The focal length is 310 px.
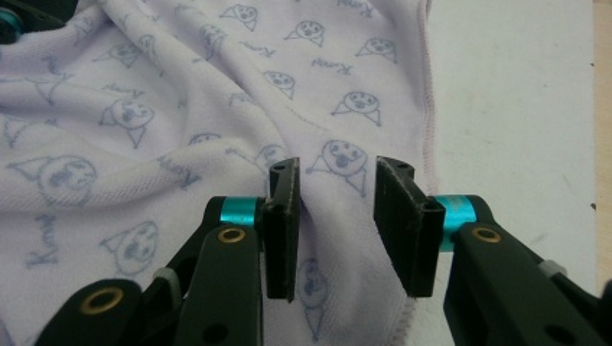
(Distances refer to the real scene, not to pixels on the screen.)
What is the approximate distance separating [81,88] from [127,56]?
0.045 meters

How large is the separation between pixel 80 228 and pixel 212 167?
2.16 inches

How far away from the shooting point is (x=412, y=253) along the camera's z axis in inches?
3.03

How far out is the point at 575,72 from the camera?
8.21 inches

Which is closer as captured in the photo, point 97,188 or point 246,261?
point 246,261

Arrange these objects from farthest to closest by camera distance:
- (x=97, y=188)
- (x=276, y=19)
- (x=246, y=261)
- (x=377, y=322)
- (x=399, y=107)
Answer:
(x=276, y=19), (x=399, y=107), (x=97, y=188), (x=377, y=322), (x=246, y=261)

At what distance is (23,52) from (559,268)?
0.253 m

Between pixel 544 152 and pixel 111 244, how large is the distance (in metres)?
0.210

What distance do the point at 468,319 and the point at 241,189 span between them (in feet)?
0.312

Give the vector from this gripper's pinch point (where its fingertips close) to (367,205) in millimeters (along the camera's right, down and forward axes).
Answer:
(18, 8, 25)

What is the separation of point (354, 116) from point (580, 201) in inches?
4.63

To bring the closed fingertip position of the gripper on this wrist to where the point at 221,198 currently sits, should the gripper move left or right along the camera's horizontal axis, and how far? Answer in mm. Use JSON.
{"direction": "left", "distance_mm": 31}

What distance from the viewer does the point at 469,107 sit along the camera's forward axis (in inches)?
7.34

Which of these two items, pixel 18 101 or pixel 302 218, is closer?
pixel 302 218

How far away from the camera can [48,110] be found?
0.162 metres

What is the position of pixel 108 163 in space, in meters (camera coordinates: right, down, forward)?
(-0.089, -0.004, 0.142)

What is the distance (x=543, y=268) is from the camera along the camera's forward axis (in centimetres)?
6.4

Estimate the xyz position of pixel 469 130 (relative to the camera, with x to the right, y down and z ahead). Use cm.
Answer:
(9.2, -2.4, 17.6)

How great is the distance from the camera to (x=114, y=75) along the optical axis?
193mm

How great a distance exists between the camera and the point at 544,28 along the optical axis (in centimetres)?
24.0

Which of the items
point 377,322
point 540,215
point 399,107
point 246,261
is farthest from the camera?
point 399,107

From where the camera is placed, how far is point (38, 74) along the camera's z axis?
180 mm

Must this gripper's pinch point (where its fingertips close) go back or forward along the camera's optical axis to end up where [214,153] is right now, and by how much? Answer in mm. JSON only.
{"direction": "forward", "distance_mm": 32}

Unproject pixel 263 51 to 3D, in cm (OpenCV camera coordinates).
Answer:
(-2.8, -8.1, 20.9)

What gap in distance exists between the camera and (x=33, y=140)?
0.467 feet

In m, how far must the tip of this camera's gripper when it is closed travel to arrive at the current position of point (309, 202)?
0.021

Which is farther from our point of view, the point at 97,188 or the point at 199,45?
the point at 199,45
